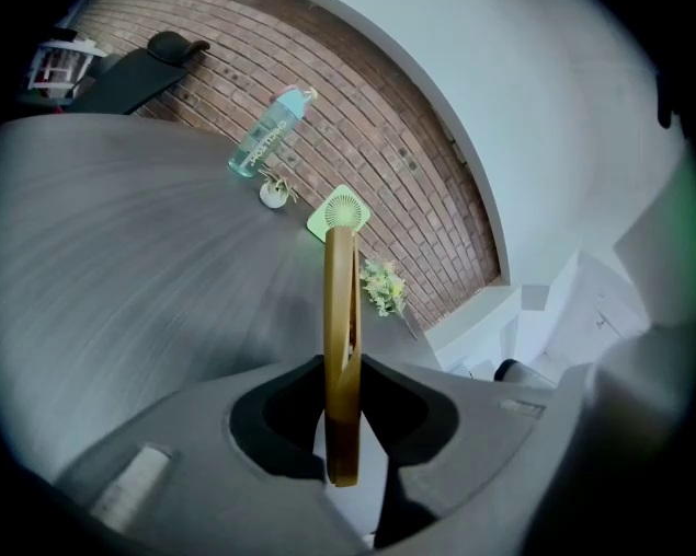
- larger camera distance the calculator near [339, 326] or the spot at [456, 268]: spot at [456, 268]
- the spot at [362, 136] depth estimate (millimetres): 524
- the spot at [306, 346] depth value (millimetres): 174
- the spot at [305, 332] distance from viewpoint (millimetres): 188
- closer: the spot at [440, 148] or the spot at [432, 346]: spot at [440, 148]
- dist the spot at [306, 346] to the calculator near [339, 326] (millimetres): 105
